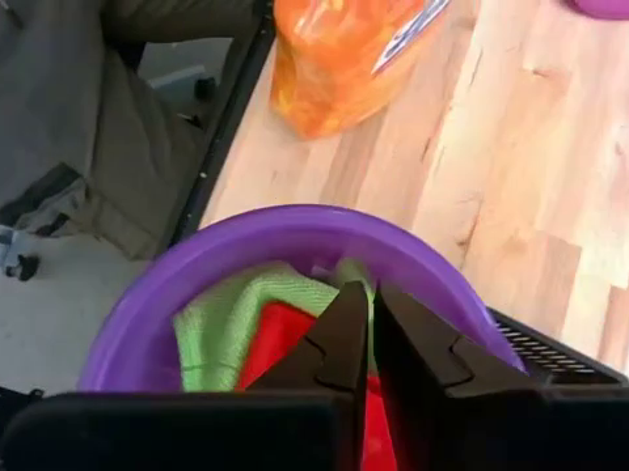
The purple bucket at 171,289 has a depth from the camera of 17 cm.
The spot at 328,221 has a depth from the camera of 17 cm.
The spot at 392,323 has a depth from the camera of 8 cm.
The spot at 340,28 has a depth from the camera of 19 cm.
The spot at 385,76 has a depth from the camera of 25 cm.
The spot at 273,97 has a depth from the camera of 29 cm.
